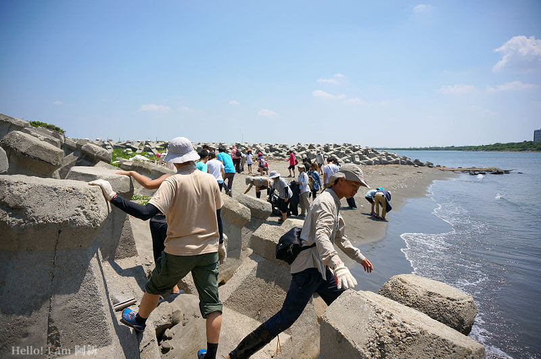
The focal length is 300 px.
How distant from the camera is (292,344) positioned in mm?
2803

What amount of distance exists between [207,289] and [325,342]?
0.94 meters

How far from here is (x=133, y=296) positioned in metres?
2.57

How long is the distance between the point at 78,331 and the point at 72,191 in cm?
76

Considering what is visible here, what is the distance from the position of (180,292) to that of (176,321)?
1.89 feet

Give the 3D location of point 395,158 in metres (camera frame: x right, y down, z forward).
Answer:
(15.72, -2.67, 38.00)

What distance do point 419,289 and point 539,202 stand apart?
59.5 feet

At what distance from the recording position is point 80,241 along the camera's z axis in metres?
1.65

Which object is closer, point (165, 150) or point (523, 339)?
point (523, 339)

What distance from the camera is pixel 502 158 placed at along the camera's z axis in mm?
68125

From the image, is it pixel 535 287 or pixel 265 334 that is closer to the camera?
pixel 265 334

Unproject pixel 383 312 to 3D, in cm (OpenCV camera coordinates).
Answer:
(74, 88, 200)

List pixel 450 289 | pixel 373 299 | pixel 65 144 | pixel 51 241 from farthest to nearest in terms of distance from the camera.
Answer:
pixel 65 144 → pixel 450 289 → pixel 373 299 → pixel 51 241

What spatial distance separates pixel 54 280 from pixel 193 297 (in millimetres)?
1460

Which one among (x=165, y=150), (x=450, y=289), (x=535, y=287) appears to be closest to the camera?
(x=450, y=289)

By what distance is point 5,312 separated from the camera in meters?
1.50

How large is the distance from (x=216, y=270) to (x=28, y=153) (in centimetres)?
240

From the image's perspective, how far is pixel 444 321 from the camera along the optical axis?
8.21 feet

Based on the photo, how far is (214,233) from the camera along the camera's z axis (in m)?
2.32

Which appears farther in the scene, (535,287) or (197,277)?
(535,287)

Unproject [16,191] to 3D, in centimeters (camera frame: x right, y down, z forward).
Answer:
(-124, 6, 148)

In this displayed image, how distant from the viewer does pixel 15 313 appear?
1.53 m

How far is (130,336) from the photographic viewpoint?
2.00 meters
